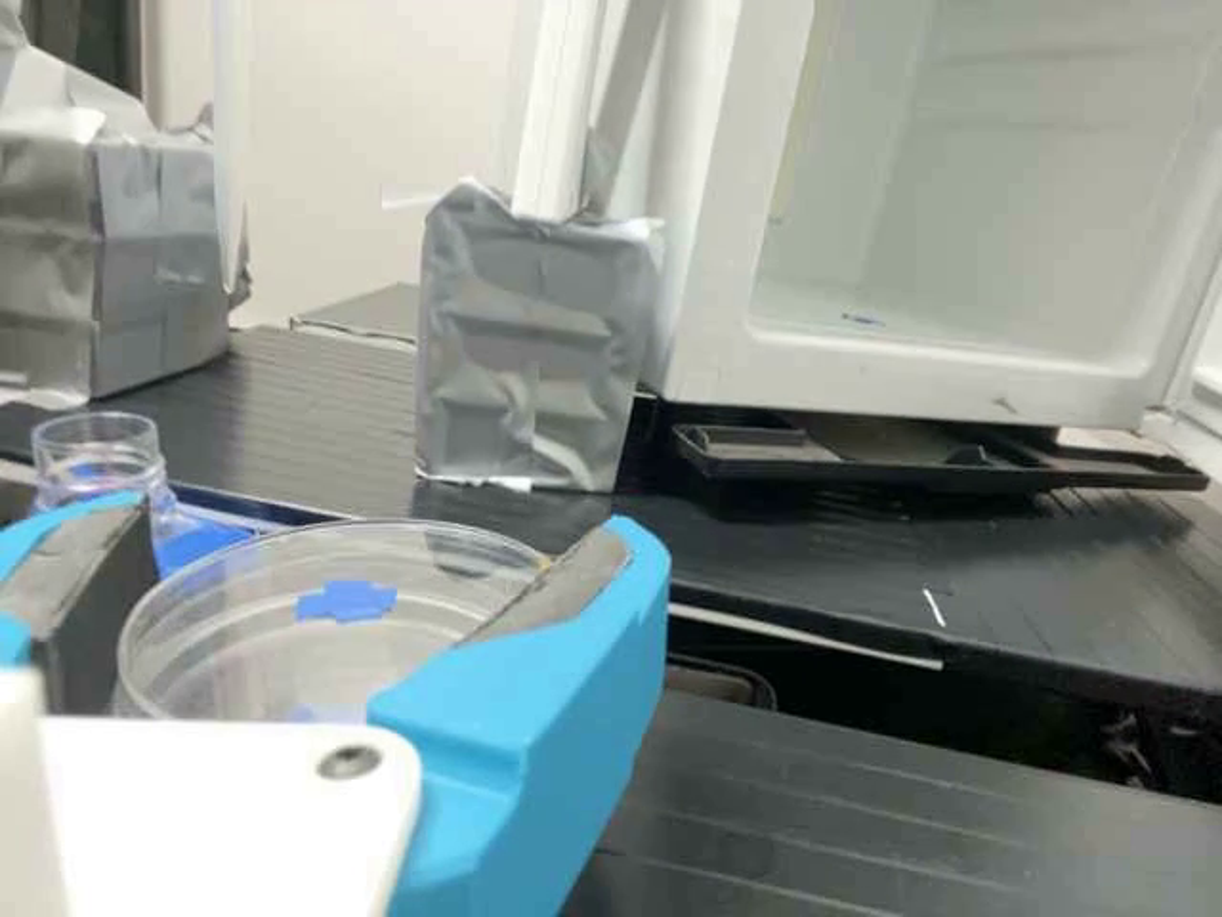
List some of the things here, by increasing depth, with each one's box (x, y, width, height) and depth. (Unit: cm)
- clear plastic bottle: [32, 411, 161, 132]; 25.9 cm
- silver duct tape block: [416, 180, 245, 311]; 34.2 cm
- silver duct tape block: [0, 0, 231, 397]; 37.5 cm
- black plastic tray: [672, 415, 537, 78]; 40.6 cm
- white open cabinet: [622, 0, 600, 430]; 57.7 cm

